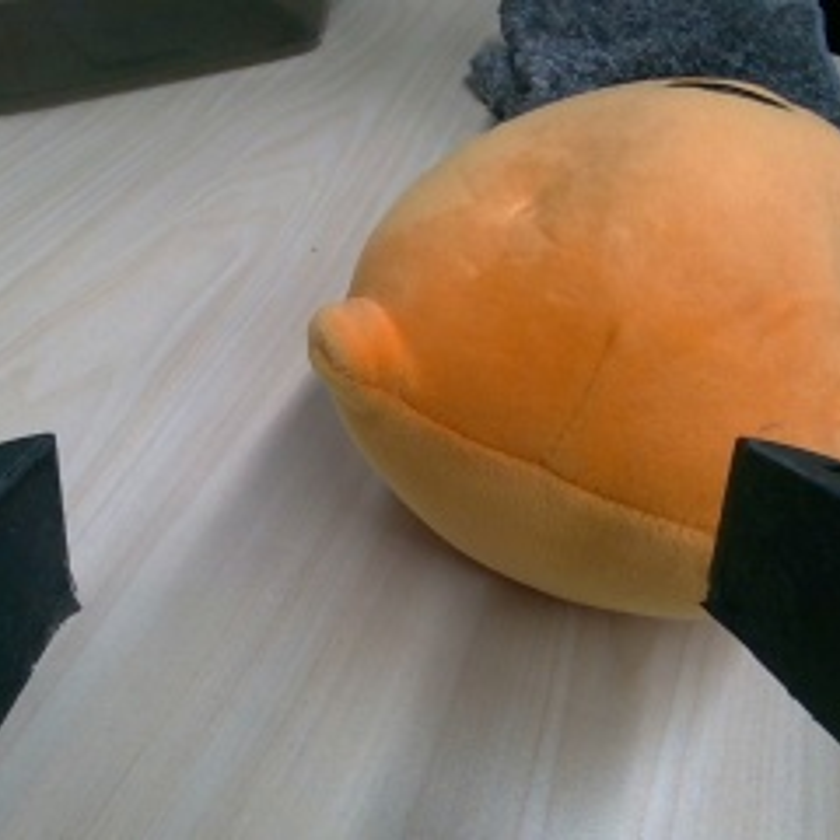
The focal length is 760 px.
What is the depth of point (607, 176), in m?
0.15
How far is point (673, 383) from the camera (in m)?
0.13
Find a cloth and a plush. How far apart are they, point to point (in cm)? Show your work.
Cloth: pixel (649, 43), depth ≈ 34.7 cm
Plush: pixel (649, 351), depth ≈ 13.3 cm
Gap across the image ≈ 18.7 cm
Depth gap = 34.7 - 13.3 = 21.4 cm
Total distance = √(gap across the image² + depth gap²) = √(18.7² + 21.4²) = 28.4 cm
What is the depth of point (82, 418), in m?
0.22
